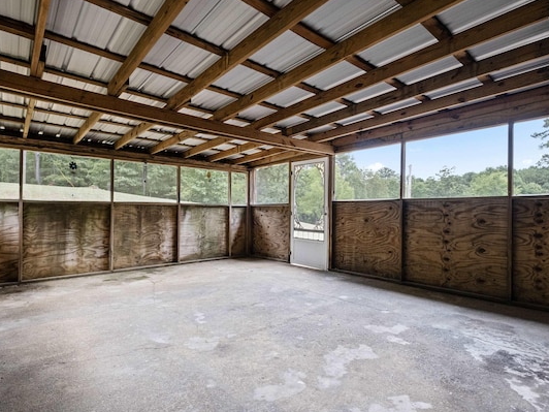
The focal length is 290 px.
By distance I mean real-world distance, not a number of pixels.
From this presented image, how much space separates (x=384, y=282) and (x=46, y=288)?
556cm

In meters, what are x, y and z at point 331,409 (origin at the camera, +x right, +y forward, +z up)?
(0.35, 1.76, -1.25)

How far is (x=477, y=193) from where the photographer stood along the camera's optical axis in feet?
14.0

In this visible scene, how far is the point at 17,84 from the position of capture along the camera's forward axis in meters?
2.62

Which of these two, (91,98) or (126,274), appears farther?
(126,274)

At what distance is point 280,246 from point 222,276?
83.7 inches

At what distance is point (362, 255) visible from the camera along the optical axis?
18.1ft

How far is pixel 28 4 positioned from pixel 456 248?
5.47 meters

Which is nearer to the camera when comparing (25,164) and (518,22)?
(518,22)

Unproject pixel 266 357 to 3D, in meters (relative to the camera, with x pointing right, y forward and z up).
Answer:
(-0.07, 2.36, -1.26)

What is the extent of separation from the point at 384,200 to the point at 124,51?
4444 mm

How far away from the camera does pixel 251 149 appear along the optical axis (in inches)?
242

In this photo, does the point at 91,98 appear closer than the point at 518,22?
No

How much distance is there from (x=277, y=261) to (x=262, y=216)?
1277 mm

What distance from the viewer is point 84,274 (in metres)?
5.27

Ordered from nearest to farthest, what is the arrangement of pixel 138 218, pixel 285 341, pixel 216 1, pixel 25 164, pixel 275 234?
pixel 216 1
pixel 285 341
pixel 25 164
pixel 138 218
pixel 275 234

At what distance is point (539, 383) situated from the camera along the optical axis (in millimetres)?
2112

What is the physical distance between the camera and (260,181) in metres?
7.80

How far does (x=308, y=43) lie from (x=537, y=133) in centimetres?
330

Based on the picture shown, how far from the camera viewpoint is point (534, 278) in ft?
12.4

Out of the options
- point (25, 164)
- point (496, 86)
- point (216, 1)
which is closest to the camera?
point (216, 1)

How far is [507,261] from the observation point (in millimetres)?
3930

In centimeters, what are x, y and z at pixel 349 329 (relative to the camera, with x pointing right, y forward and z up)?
(76, 297, -127)
